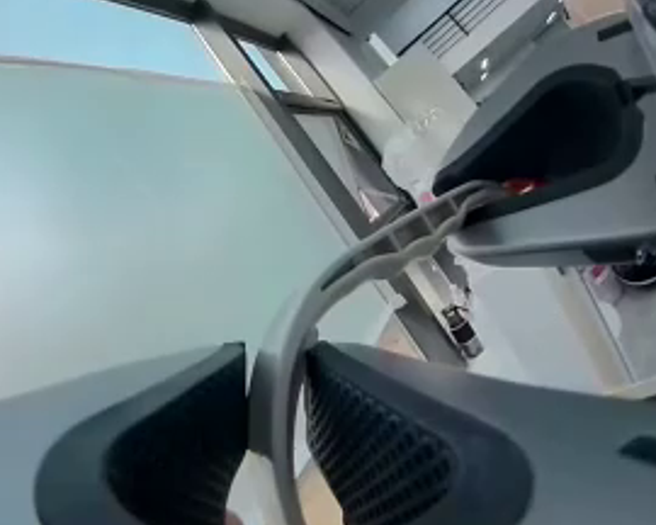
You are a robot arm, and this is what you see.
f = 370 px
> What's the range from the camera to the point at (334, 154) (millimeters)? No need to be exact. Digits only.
1966
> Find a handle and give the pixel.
(292, 394)
